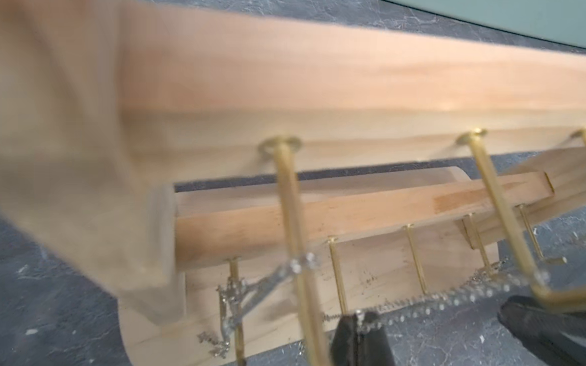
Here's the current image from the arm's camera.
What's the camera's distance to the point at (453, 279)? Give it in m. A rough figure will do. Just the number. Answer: 0.23
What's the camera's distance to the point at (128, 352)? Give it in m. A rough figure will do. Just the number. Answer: 0.18
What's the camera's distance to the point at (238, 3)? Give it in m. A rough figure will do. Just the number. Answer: 0.28
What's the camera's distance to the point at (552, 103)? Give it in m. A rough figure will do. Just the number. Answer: 0.06
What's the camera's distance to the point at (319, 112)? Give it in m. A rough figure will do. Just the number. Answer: 0.05
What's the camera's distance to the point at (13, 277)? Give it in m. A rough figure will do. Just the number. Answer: 0.19
